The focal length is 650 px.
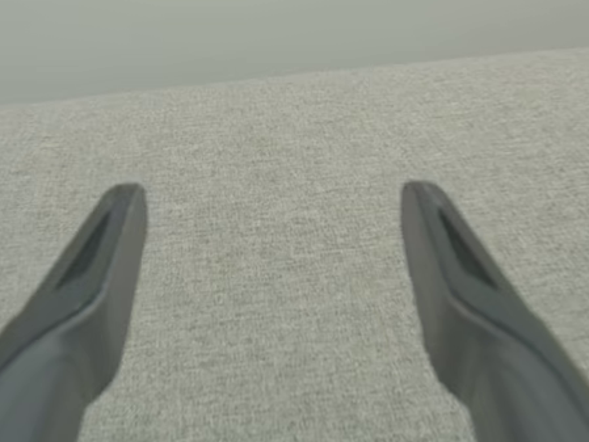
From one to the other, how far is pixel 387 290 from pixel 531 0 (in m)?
0.485

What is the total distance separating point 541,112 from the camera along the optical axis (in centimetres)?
30.4

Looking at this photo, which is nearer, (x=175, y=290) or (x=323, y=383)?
(x=323, y=383)

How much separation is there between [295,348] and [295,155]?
10.5 centimetres

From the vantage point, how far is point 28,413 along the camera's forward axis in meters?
0.067

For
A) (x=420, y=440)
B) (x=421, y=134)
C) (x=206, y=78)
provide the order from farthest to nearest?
(x=206, y=78), (x=421, y=134), (x=420, y=440)

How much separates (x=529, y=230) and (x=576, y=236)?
1.6cm

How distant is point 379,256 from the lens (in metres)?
0.227

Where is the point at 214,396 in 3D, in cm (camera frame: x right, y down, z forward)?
(-2.3, 5.0, 18.6)

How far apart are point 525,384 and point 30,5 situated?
0.567 meters

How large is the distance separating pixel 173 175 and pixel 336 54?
1.232 feet

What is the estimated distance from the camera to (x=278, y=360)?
196mm

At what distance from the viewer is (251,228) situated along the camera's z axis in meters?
0.240

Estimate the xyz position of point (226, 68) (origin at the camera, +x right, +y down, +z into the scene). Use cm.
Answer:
(-6.4, -14.7, 60.0)

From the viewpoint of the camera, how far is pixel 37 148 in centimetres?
29.5

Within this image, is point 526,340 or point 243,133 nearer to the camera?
point 526,340

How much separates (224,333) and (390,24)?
461 millimetres

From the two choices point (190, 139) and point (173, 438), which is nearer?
point (173, 438)

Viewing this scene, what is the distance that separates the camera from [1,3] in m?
0.529

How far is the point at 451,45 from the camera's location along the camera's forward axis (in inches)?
24.19

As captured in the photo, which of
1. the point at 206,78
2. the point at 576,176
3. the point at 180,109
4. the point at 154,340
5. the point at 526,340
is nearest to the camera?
the point at 526,340

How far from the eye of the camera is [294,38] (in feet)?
1.930

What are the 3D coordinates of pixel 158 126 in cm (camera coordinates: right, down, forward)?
(-6.7, -4.7, 31.0)
